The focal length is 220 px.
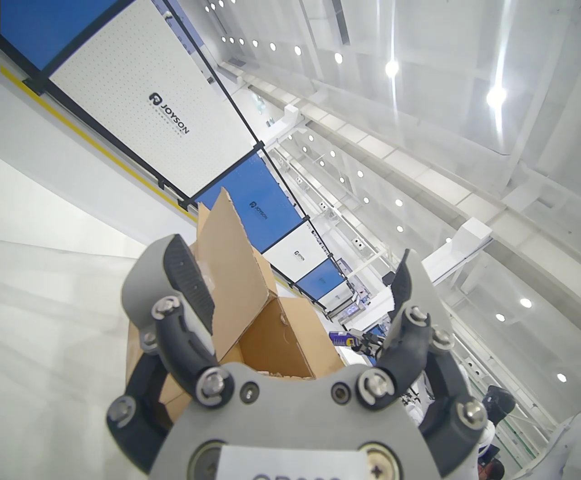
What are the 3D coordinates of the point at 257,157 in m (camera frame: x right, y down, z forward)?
(-0.450, -0.983, 2.541)

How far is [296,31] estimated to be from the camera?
20.503 feet

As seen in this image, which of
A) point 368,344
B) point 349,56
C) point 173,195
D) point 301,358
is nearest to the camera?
point 301,358

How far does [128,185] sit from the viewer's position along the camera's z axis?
1.76 m

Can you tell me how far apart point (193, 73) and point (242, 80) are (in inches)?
328.31

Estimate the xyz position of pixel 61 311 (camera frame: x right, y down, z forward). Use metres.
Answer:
(-0.321, 0.097, 0.274)

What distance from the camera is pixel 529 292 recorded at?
193.89 inches

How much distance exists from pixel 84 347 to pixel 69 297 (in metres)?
0.08

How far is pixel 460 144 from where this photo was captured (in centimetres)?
515.4

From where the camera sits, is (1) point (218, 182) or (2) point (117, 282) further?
(1) point (218, 182)

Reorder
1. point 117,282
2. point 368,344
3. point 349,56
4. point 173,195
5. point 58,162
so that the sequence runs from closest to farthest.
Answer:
point 117,282 → point 368,344 → point 58,162 → point 173,195 → point 349,56

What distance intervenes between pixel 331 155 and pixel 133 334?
884.0 cm

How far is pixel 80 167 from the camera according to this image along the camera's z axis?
138.2 centimetres

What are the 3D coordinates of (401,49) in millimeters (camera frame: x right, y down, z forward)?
(2404, -4378, 4672)

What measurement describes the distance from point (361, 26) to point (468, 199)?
16.419 ft

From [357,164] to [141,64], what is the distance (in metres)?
7.06

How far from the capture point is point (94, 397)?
248 millimetres

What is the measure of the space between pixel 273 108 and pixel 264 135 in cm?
133.1

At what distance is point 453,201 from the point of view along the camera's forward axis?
543.7 cm

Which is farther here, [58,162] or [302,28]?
[302,28]

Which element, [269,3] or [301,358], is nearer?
[301,358]

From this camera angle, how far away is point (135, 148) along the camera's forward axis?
192.0 centimetres

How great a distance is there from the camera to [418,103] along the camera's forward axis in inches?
208.24
